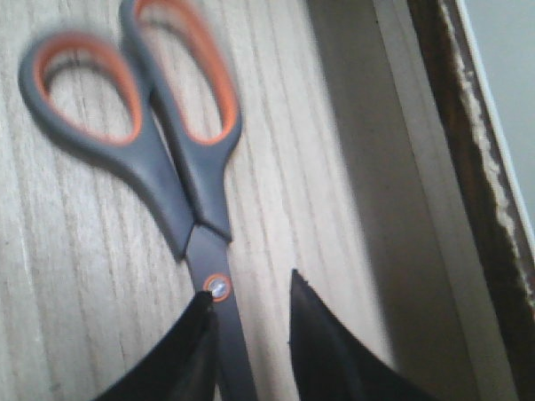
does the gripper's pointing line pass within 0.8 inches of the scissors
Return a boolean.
False
